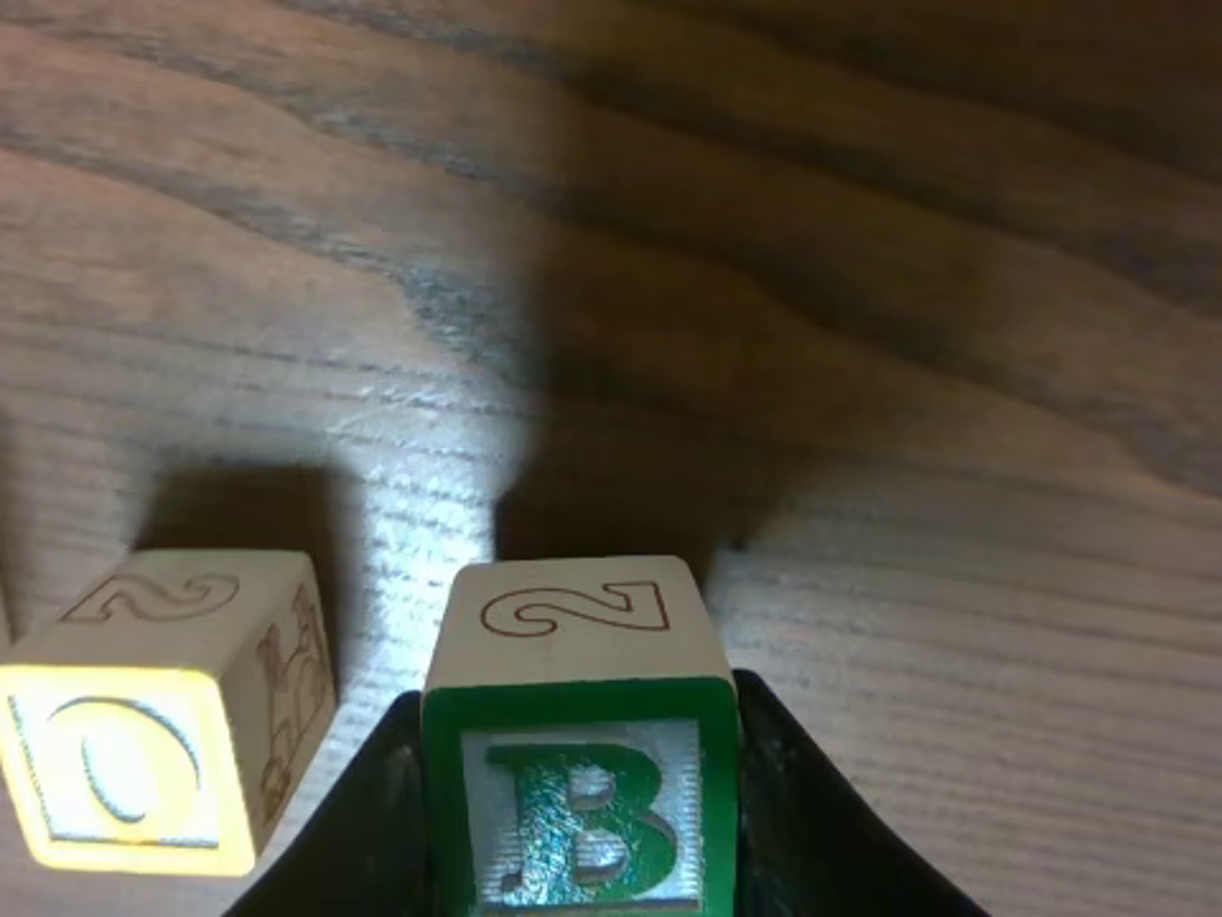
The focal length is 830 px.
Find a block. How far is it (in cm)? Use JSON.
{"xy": [579, 689], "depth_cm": 7.6}
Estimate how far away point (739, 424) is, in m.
0.11
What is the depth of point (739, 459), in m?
0.11
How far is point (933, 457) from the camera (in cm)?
10.5
